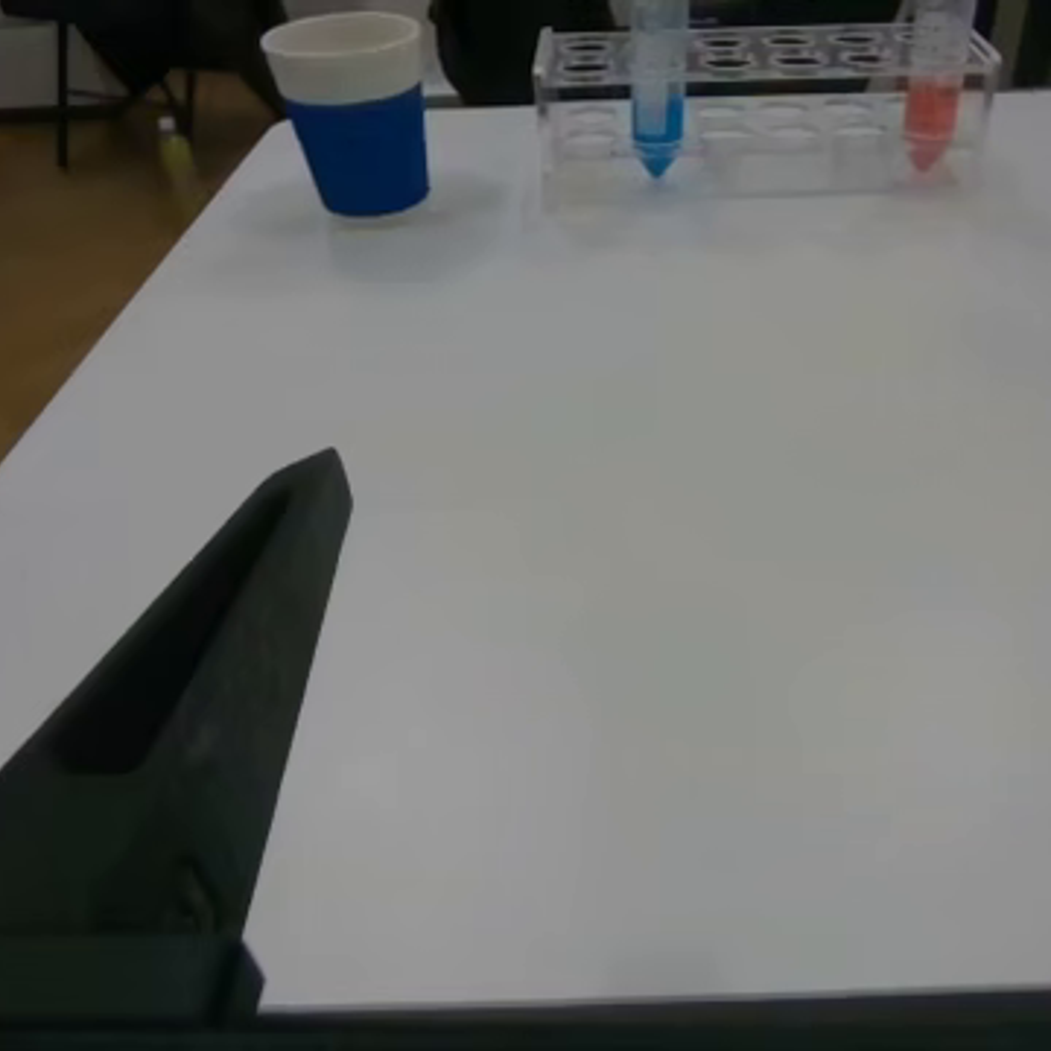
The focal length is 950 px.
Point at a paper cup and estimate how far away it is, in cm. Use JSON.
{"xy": [345, 56], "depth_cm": 43.9}
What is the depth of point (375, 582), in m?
0.313
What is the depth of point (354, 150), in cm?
47.3
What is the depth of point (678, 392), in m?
0.387
